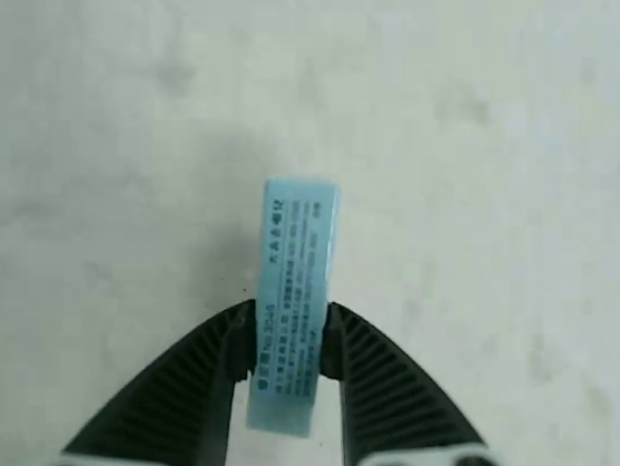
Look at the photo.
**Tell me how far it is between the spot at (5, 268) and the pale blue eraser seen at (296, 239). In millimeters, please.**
86 millimeters.

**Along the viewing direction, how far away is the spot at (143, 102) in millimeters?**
140 millimeters.

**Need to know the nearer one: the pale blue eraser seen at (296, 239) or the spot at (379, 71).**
The pale blue eraser seen at (296, 239).

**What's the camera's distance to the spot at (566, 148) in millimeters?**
141 millimeters.

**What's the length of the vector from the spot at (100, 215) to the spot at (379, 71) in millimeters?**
87 millimeters.

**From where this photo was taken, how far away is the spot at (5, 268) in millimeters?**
141 millimeters.

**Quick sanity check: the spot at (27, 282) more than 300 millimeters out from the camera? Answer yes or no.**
No.

